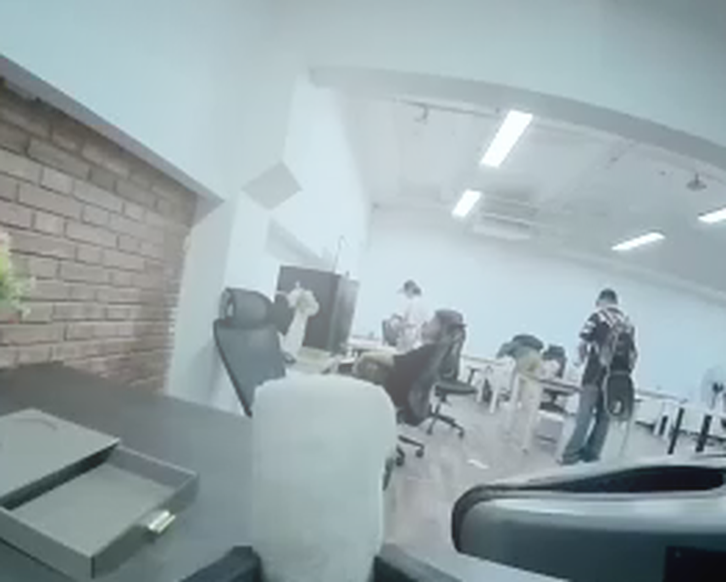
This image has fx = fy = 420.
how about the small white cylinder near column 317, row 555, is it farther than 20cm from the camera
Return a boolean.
False
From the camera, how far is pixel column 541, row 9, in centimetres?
175cm.
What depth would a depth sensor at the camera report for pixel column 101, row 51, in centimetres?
84cm.
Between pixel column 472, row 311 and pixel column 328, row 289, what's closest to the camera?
Pixel column 328, row 289.
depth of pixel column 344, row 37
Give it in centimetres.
179cm.
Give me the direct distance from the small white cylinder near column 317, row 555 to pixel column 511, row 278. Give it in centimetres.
579cm.
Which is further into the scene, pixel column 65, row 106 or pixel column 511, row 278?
Pixel column 511, row 278.
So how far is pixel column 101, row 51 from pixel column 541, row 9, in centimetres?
186cm.
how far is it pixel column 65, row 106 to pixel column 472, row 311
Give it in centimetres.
518cm.
